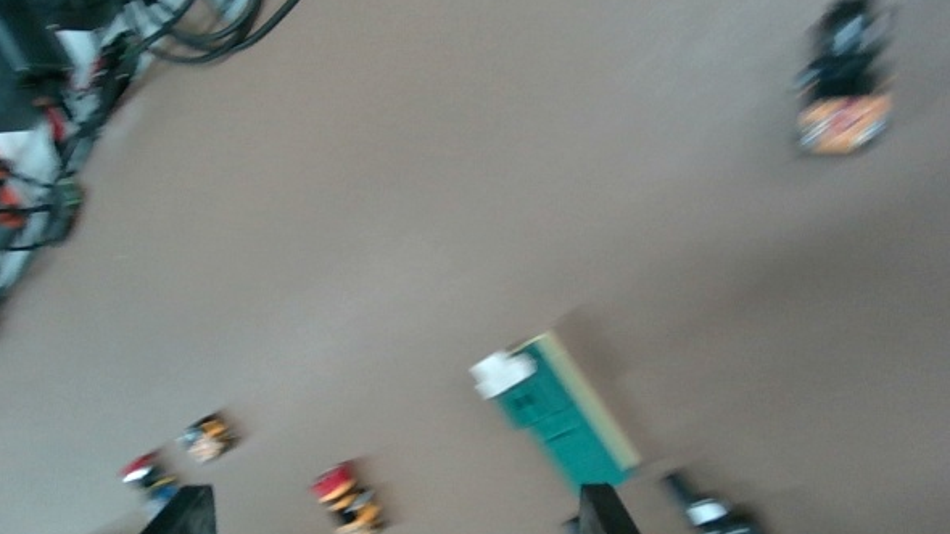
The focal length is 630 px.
Operator: By how much should the gripper move forward to bring its tips level with the switch at (557,407)? I need it in inches. Roughly is fine. Reply in plain English.
Robot: I'd say 10 in.
Operator: Could you tell me how far to the left or right the switch at (557,407) is from the fingers? I need it in inches. Roughly is fine. Reply in plain English.
Robot: Looks like 4 in to the right.
